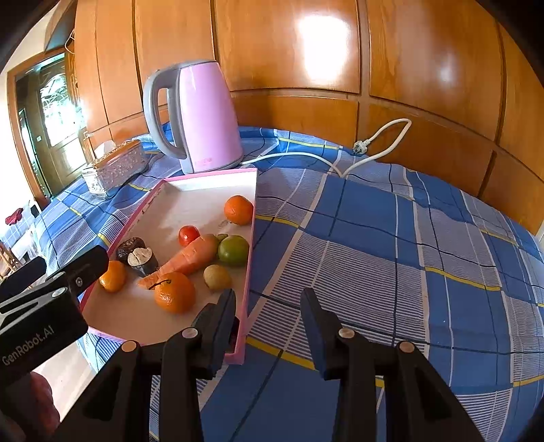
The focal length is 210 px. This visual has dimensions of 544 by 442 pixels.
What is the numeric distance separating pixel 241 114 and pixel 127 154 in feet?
1.086

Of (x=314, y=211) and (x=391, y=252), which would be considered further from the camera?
(x=314, y=211)

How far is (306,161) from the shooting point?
0.418 metres

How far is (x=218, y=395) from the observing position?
12.8 centimetres

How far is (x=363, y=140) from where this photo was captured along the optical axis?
43.1 centimetres

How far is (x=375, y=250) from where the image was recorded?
0.795ft

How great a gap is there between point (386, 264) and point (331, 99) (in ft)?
1.302

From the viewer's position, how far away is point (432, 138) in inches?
13.29

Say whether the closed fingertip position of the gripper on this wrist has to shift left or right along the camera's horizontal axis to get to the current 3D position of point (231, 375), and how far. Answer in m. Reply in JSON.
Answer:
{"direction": "left", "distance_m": 0.031}

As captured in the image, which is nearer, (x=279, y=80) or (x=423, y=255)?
(x=423, y=255)

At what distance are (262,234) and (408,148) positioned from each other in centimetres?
42.1

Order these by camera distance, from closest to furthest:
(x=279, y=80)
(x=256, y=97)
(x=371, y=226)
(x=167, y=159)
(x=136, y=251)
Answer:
(x=136, y=251)
(x=371, y=226)
(x=279, y=80)
(x=256, y=97)
(x=167, y=159)

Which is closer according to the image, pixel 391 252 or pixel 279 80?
pixel 391 252

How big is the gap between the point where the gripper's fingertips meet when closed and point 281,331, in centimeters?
6.3

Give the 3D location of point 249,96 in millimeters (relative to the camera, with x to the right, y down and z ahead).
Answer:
(-50, -379, 469)

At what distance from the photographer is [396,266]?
0.221m

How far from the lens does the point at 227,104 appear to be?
34.2 cm

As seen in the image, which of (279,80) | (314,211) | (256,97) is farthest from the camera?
(256,97)

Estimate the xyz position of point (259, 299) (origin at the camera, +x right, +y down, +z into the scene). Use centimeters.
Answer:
(-0.8, 6.0, 19.5)

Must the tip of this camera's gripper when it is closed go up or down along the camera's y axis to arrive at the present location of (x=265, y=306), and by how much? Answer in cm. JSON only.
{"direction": "down", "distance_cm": 2.8}

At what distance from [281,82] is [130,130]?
0.725m

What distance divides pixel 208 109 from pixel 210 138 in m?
0.059

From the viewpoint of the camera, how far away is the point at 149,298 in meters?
0.195

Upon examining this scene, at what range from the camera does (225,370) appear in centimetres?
14.4

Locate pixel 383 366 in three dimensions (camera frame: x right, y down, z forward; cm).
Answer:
(4.6, 5.1, 6.1)

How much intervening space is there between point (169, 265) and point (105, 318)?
10.8 cm

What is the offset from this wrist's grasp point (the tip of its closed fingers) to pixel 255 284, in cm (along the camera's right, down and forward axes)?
(-1.3, 1.1, 7.9)
